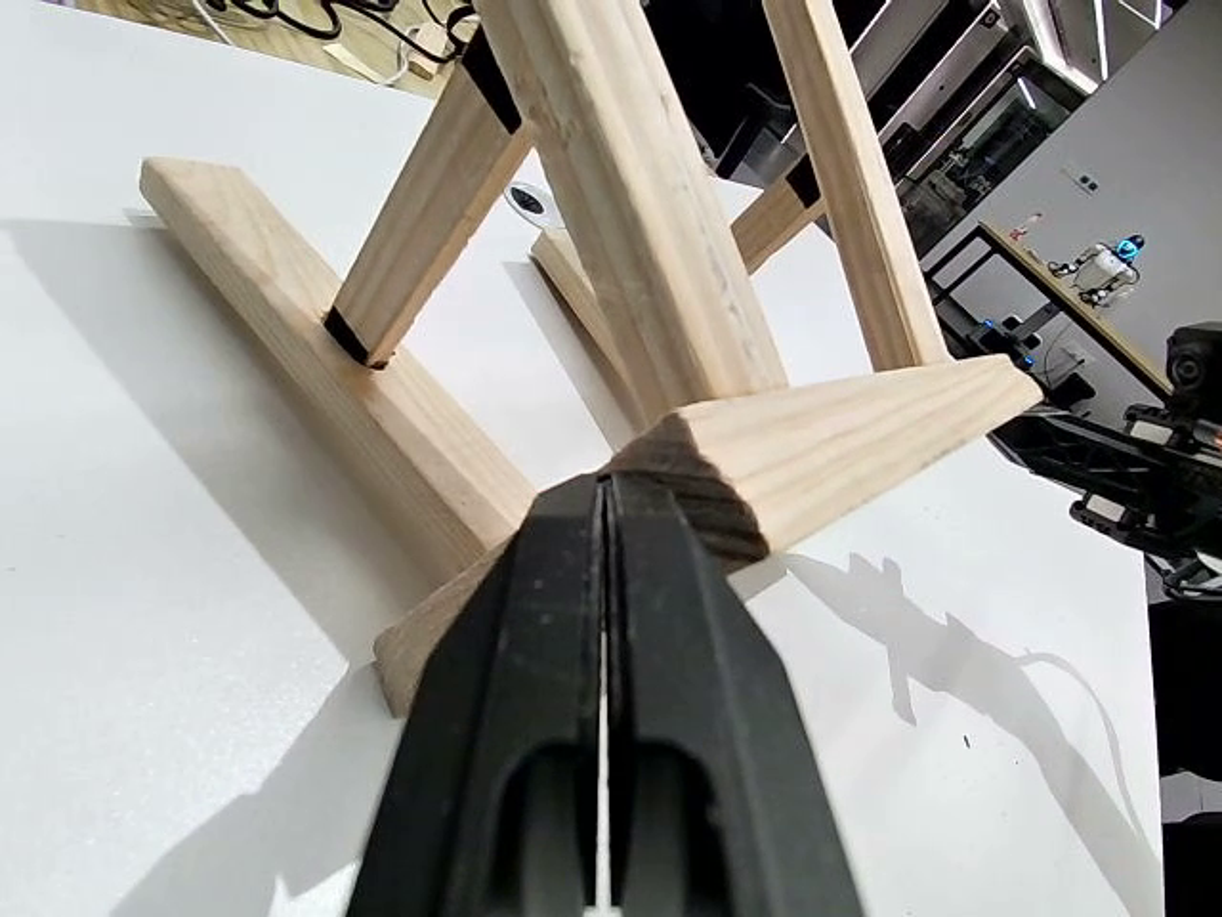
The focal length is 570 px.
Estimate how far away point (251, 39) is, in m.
0.361
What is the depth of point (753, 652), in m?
0.062
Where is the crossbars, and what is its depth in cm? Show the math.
Position in the image: (411, 239)
Opposite edges: (395, 183), (477, 224)
Size in the image = sqrt((477 - 395)^2 + (224 - 183)^2) = 92 px
Actual size ≈ 2.5 cm
Depth = focal length * actual size / size in the image = 570 * 2.5 / 92 = 15.5 cm
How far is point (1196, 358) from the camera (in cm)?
25.0
